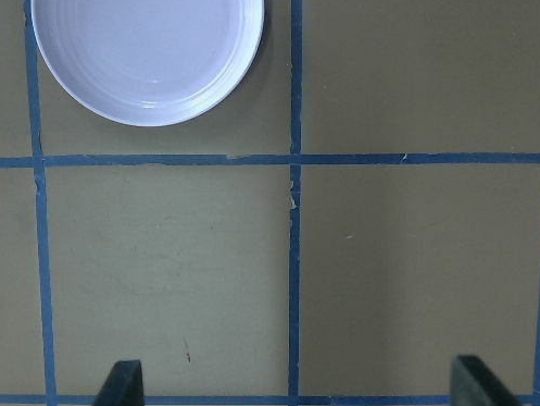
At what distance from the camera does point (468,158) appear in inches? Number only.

18.7

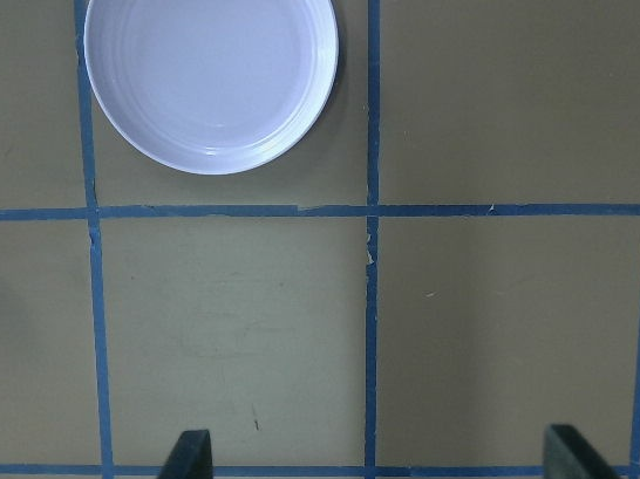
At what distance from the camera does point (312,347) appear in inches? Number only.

19.1

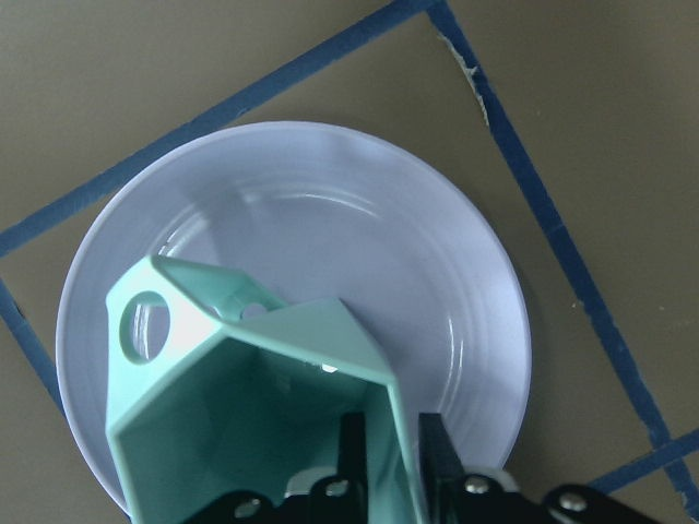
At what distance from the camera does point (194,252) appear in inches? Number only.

9.1

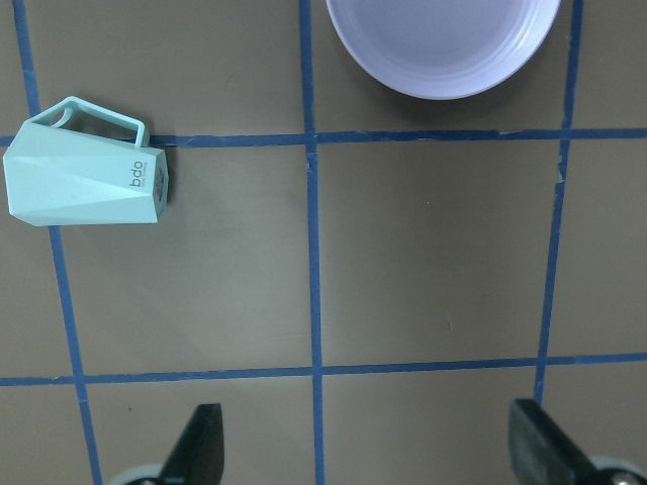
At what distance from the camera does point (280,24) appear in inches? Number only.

16.0

